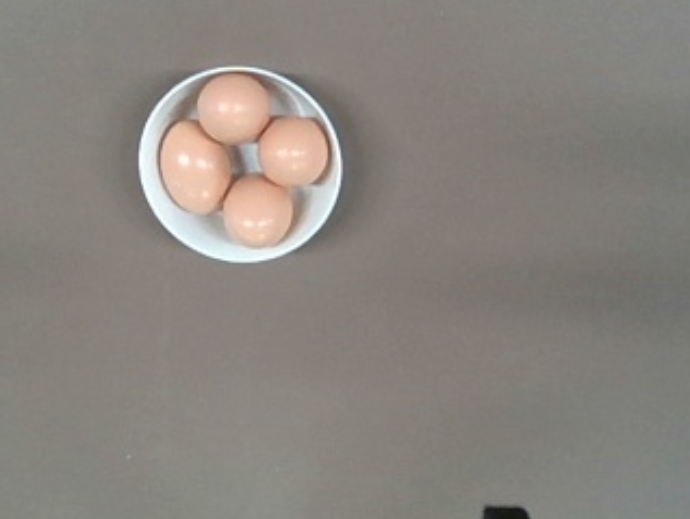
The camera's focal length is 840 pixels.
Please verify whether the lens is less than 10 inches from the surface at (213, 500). no
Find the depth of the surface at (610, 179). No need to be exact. The camera is 21 inches from the surface at (610, 179).
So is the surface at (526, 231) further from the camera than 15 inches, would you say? yes
